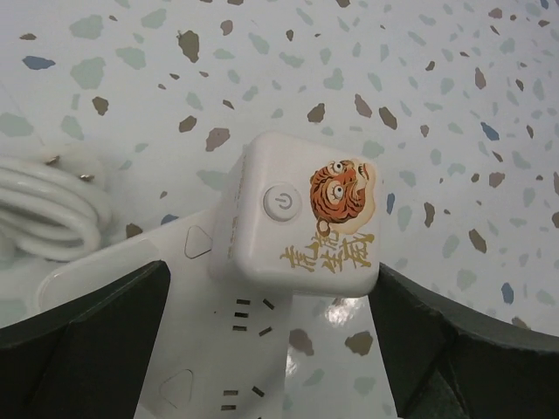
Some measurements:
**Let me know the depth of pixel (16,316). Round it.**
17 centimetres.

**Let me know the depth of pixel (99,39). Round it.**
22 centimetres.

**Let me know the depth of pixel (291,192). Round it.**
12 centimetres.

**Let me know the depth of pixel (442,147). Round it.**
28 centimetres.

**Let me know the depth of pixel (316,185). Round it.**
12 centimetres.

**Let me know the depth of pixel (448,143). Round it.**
28 centimetres.

